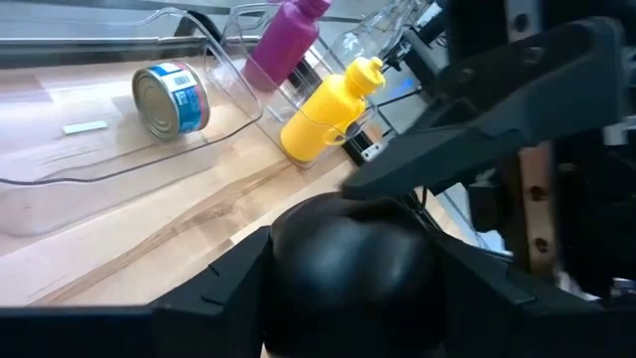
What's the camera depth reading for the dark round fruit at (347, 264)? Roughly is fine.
approx. 8 centimetres
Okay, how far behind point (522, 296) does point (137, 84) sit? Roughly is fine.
approx. 30 centimetres
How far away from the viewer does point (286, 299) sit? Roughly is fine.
approx. 8 centimetres
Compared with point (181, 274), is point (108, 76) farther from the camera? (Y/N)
Y
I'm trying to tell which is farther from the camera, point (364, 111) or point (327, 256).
point (364, 111)
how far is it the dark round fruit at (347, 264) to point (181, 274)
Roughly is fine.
approx. 30 centimetres
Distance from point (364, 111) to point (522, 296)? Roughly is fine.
approx. 44 centimetres
